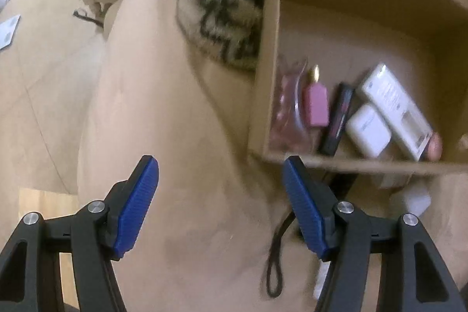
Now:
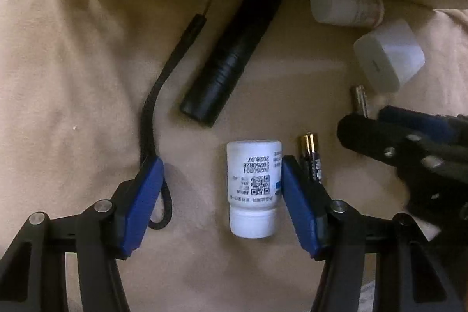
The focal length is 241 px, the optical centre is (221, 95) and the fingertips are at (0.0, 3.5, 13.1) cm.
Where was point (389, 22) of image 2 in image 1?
[412, 182]
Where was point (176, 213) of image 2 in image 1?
[284, 288]
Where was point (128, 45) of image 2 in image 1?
[273, 195]
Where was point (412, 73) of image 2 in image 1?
[420, 211]
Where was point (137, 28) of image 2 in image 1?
[278, 187]
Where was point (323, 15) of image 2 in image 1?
[378, 185]
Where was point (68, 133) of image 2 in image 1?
[225, 238]
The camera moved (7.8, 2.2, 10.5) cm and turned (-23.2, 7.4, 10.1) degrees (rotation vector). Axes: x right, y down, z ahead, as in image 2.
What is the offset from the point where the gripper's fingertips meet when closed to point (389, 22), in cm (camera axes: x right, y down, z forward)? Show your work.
Same point in image 1: (412, 182)
Lens distortion: too large to triangulate
Depth ≈ 12.5 cm
Right of the camera ≈ 11.1 cm
Down from the camera ≈ -4.8 cm
Offset = (right, down, depth) − fingertips = (11.1, -4.8, 12.5) − (0.0, 3.5, 13.1) = (11.1, -8.3, -0.6) cm
Is that point where the fingertips would close? no
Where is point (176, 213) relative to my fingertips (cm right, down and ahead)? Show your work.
Same point in image 1: (284, 288)
Lens distortion: too large to triangulate
Depth ≈ 11.5 cm
Right of the camera ≈ -2.3 cm
Down from the camera ≈ 6.2 cm
Offset = (right, down, depth) − fingertips = (-2.3, 6.2, 11.5) − (0.0, 3.5, 13.1) = (-2.3, 2.7, -1.6) cm
Is that point where the fingertips would close? no
